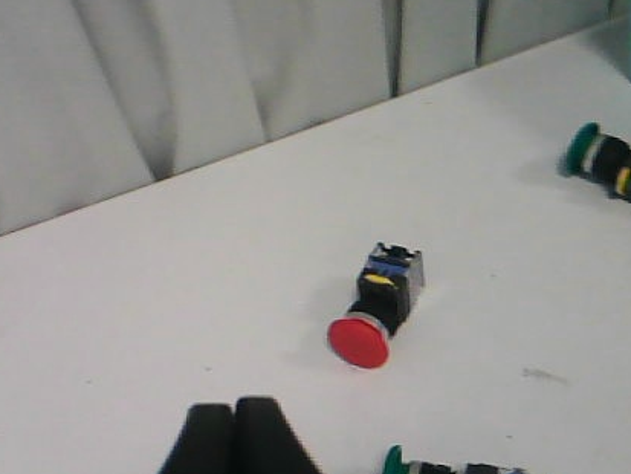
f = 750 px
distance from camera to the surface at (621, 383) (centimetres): 43
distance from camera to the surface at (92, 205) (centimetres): 61
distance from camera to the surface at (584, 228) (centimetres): 53
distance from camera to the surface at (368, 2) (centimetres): 58
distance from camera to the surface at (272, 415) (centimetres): 10
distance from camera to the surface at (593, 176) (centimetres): 54
